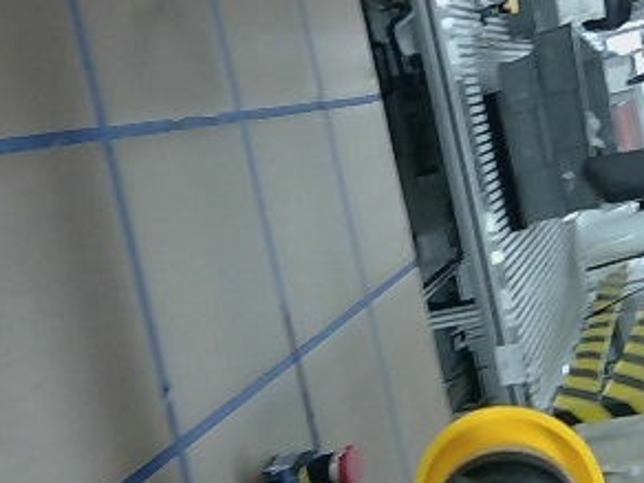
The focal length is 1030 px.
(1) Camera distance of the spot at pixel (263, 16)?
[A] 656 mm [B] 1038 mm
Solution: B
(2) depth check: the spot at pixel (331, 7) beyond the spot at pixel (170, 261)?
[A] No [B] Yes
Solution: B
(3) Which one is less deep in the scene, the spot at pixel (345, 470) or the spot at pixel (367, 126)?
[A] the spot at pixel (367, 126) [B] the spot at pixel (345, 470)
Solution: B
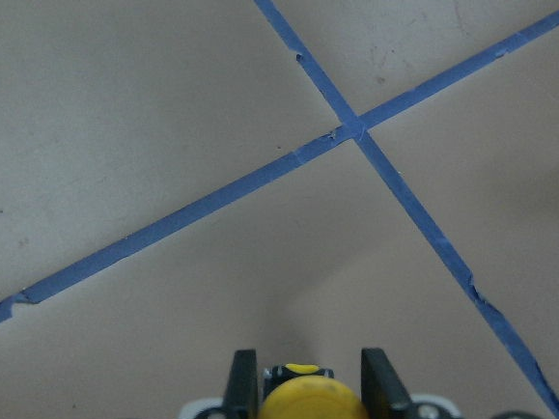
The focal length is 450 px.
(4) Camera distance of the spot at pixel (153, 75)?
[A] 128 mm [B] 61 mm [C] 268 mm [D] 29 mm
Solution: C
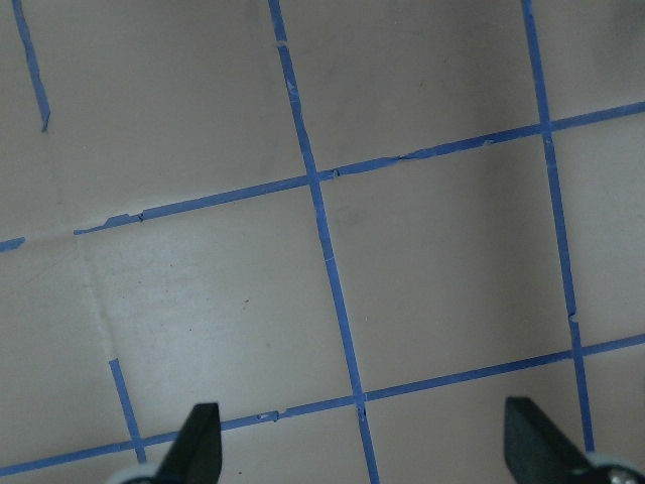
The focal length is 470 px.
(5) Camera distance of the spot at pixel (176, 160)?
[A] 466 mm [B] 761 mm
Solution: A
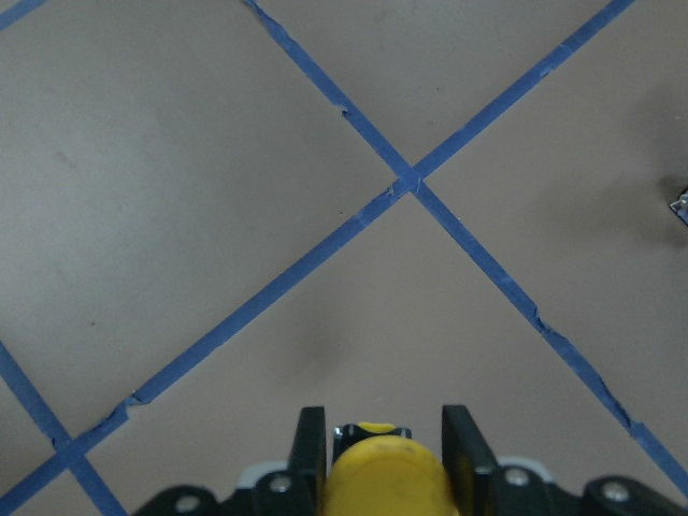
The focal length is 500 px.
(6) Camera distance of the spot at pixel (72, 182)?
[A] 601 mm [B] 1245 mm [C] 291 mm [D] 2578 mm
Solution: C
